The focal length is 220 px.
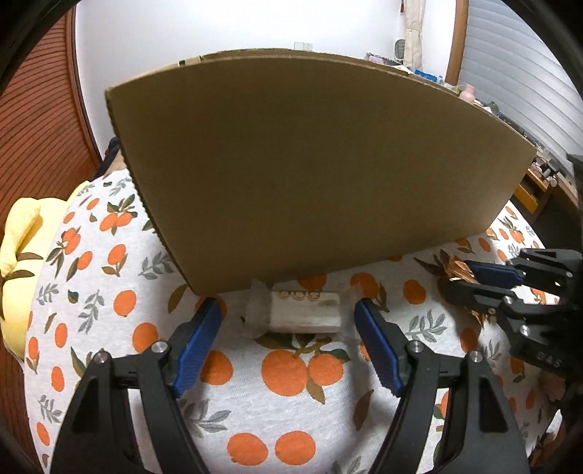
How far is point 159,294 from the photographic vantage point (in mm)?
127

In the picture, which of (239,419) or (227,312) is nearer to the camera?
(239,419)

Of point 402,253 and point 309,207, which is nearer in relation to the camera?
point 309,207

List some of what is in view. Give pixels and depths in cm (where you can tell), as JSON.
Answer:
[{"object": "orange-print cloth", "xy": [284, 394], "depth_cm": 9.6}, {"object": "white wrapped snack bar", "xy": [304, 314], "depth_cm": 11.3}, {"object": "yellow plush toy", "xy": [18, 263]}, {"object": "cardboard box", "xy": [310, 164], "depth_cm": 7.4}]

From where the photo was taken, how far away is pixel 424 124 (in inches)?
2.63

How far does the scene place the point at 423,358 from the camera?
0.064 m

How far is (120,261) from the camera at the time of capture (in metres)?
0.140

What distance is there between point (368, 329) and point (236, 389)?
0.074 meters

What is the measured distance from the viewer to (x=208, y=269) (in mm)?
110

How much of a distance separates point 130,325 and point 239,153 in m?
0.128

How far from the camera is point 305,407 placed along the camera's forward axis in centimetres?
9.2

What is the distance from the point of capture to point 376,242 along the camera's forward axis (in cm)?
12.9

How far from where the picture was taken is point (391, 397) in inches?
3.68

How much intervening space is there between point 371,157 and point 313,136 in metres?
0.026

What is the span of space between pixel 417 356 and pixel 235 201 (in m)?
0.090

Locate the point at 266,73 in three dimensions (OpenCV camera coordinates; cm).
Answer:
(-0.6, -4.4, 4.6)

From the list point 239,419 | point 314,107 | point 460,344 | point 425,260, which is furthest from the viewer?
point 425,260

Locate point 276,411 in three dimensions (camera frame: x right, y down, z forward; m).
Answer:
(-0.007, 0.085, 0.090)
